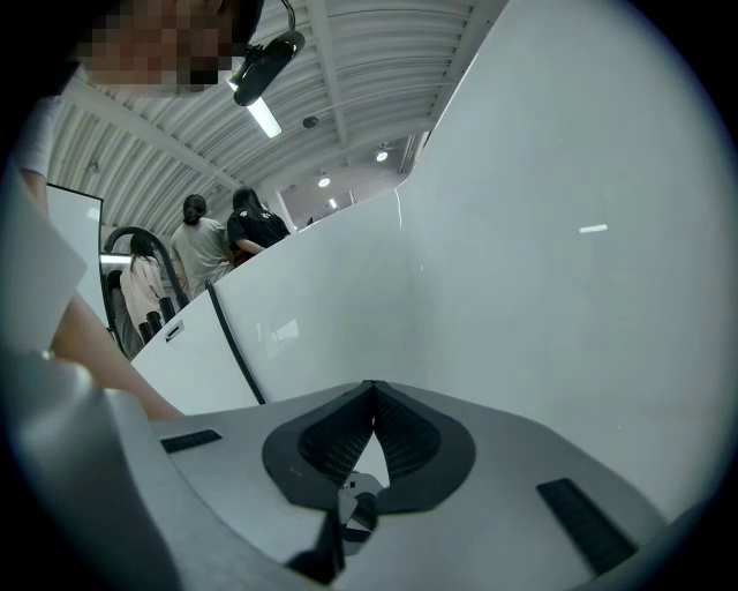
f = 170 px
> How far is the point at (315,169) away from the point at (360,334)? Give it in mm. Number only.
3335
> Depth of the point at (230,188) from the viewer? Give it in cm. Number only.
200.7
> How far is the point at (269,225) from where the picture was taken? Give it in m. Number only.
1.031
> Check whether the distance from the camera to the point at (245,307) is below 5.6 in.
No
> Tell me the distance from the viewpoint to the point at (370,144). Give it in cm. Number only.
248.4
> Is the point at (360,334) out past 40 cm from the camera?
No
